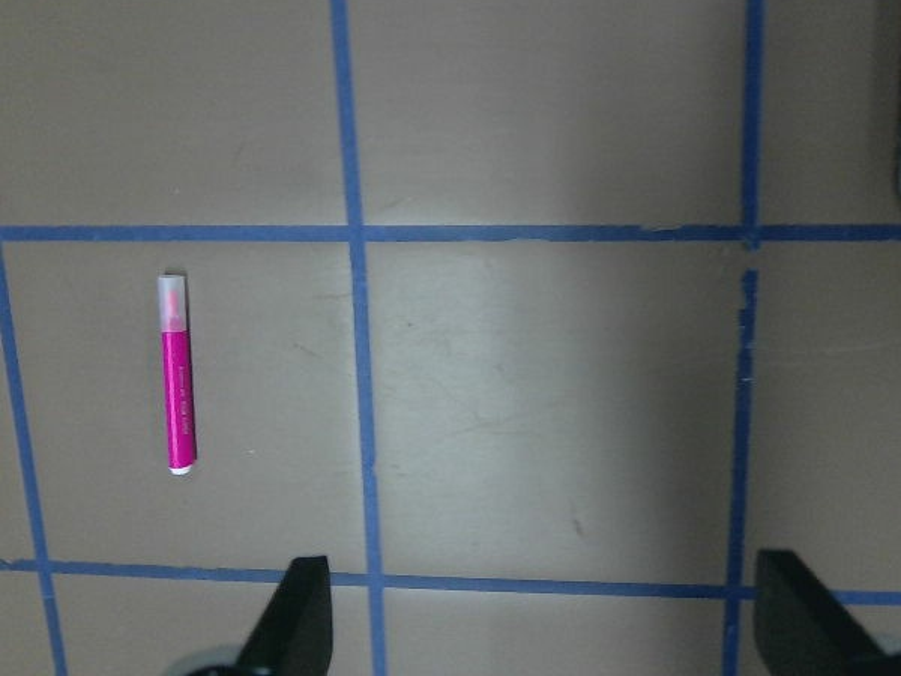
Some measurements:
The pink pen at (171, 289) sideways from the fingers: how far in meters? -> Left 0.215 meters.
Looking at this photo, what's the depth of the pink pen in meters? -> 0.445 meters.
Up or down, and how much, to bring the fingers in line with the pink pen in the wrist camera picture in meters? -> Up 0.043 meters.
